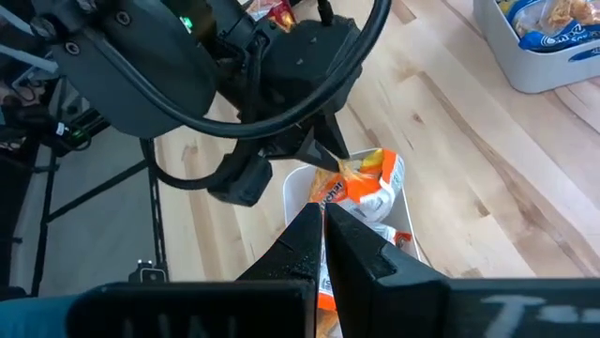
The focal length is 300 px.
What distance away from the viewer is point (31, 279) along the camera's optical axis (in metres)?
1.93

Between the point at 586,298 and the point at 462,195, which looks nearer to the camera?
the point at 586,298

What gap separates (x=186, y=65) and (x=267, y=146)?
0.09m

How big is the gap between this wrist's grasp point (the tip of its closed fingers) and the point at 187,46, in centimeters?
10.3

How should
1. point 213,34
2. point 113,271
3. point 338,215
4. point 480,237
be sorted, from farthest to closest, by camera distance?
point 113,271, point 480,237, point 213,34, point 338,215

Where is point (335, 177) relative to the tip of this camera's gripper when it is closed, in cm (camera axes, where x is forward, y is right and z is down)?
(20.6, 2.8, -0.7)

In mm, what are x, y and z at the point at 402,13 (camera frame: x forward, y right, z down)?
(507, 176, -257)

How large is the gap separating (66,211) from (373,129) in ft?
7.81

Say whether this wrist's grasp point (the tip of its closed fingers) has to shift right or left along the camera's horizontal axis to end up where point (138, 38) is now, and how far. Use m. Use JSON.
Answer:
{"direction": "left", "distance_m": 0.082}

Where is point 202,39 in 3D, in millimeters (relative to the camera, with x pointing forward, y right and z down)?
(172, -54, -72)

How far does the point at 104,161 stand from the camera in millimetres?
2120

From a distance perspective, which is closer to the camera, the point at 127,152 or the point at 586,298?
the point at 586,298

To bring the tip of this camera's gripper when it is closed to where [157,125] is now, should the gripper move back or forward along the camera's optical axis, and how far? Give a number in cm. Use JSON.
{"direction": "forward", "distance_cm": 5.0}

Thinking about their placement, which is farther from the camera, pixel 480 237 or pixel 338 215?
pixel 480 237

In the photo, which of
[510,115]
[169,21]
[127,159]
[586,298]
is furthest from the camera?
[127,159]

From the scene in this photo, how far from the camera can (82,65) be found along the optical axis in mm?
136

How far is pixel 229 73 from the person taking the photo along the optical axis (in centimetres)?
20.5

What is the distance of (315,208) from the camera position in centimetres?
9.8

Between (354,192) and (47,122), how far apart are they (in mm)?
767

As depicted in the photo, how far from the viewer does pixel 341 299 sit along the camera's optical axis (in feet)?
0.27

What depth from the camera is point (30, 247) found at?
206.2 cm

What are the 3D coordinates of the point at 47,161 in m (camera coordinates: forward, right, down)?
(2.416, -2.010, -0.040)

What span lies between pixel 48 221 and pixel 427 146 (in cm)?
259.8

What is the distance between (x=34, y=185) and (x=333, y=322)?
2.96 m

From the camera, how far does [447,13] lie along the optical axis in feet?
1.55

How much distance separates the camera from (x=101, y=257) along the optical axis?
5.738 feet

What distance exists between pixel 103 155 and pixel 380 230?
234.7 cm
